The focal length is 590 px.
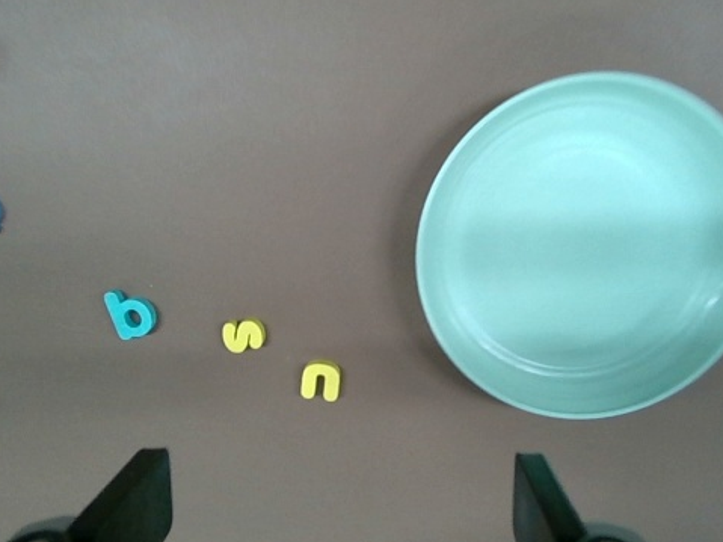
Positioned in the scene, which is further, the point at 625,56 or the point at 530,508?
the point at 625,56

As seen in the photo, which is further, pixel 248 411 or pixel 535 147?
pixel 248 411

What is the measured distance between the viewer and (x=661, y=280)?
1.131ft

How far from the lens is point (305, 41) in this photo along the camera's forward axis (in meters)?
0.330

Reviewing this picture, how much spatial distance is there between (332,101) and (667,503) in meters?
0.340

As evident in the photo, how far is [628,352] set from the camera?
1.162ft

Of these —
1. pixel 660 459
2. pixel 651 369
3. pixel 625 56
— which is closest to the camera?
pixel 625 56

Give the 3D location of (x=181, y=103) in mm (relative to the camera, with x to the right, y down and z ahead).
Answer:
(-105, -98, 341)

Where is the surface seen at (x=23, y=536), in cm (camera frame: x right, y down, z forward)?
(-6.2, 4.9, 11.1)

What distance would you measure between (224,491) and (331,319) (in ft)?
0.466

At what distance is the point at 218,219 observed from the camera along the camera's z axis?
1.169ft

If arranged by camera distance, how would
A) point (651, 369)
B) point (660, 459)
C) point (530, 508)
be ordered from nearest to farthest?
1. point (530, 508)
2. point (651, 369)
3. point (660, 459)

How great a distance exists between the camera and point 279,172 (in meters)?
0.348

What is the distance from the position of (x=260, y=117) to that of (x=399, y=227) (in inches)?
4.10

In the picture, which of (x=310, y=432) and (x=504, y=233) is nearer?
(x=504, y=233)

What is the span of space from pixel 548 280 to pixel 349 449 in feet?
0.553

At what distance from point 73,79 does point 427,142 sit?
0.210 meters

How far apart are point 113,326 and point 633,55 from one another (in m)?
0.353

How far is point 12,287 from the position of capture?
1.221ft

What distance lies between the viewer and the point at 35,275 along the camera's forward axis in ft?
1.213

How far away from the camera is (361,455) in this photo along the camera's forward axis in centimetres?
38.8

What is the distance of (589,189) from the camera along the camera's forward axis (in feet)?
1.101

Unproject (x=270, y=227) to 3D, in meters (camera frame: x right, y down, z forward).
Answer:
(-0.055, -0.027, 0.356)
